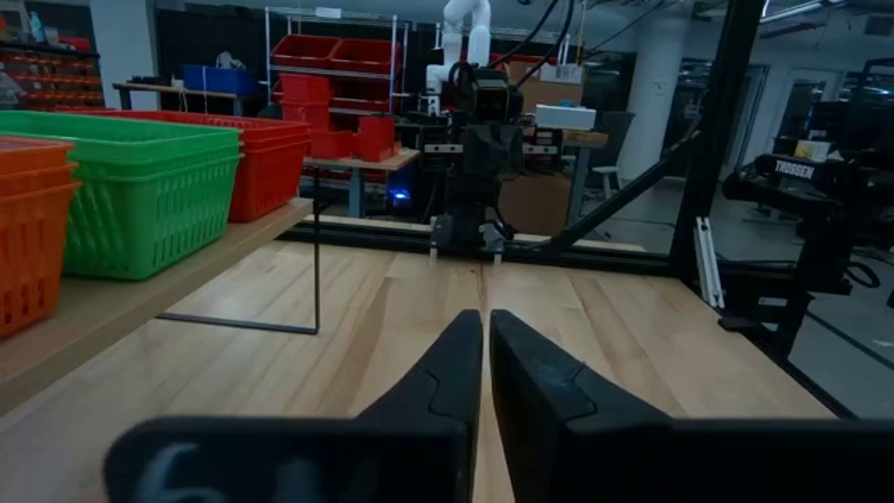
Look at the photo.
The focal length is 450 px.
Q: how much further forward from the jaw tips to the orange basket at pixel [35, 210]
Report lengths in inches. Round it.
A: Estimated 3 in.
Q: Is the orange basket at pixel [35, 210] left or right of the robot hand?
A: It's left for the orange basket at pixel [35, 210].
